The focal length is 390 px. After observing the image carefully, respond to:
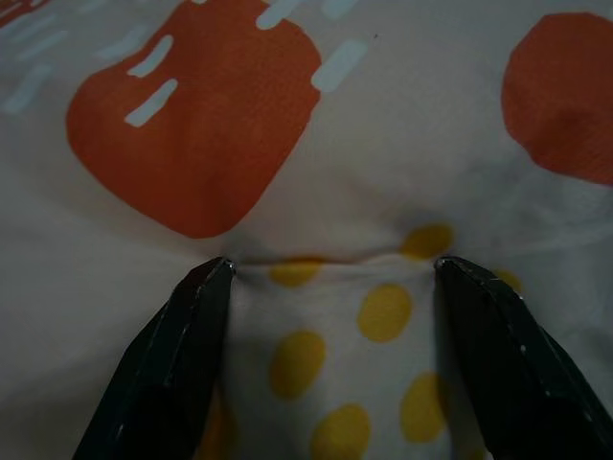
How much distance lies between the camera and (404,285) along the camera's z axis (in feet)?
0.337

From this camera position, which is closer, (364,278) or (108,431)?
(108,431)

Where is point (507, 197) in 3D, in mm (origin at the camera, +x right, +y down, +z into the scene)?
(51, -8, 102)

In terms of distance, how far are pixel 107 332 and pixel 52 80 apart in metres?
0.081

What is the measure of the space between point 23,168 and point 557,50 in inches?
5.90

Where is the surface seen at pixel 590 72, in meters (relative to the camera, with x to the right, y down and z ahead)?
(0.072, -0.040, 0.100)

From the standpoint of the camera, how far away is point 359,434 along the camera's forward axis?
0.300ft

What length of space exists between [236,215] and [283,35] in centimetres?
5.2

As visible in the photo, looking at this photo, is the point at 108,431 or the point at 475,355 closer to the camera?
the point at 108,431

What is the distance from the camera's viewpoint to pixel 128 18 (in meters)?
0.130

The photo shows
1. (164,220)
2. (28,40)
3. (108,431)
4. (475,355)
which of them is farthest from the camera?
(28,40)

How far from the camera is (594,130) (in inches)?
3.83

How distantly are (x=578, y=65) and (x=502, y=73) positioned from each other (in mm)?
19

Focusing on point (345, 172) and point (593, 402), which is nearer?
point (593, 402)

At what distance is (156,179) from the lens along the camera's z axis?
0.348 feet

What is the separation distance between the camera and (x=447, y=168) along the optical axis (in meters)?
0.099

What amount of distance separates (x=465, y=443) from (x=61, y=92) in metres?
0.146

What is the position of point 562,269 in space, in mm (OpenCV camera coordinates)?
(64, 10, 99)

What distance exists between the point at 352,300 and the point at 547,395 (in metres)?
0.047

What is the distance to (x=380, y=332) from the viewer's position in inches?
4.08

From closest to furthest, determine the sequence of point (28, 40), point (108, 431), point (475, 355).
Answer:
point (108, 431), point (475, 355), point (28, 40)

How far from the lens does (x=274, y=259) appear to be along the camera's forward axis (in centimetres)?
10.3

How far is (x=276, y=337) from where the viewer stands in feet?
0.330
